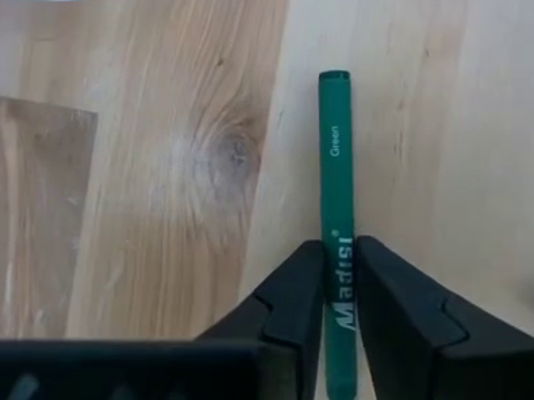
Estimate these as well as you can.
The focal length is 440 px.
<question>How long is a straight line from the fingertips to the green pencil?
A. 8.7 centimetres
B. 4.4 centimetres</question>
<answer>B. 4.4 centimetres</answer>
